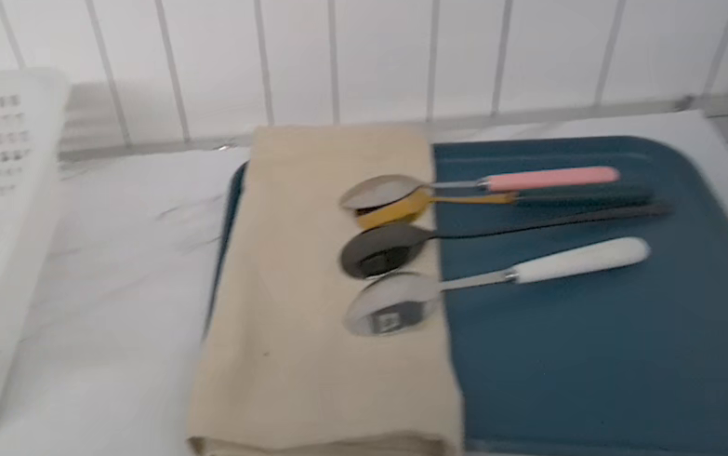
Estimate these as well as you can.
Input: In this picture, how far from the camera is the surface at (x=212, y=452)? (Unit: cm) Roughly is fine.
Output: 32 centimeters.
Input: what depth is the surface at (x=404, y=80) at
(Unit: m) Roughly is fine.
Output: 0.53 meters.
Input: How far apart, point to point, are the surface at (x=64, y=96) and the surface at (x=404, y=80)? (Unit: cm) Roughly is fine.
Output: 27 centimeters.
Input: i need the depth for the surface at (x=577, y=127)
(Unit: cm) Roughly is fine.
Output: 55 centimeters.
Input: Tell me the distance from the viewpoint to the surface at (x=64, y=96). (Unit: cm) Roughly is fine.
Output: 43 centimeters.
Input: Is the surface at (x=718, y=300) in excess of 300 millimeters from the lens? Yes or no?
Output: Yes.
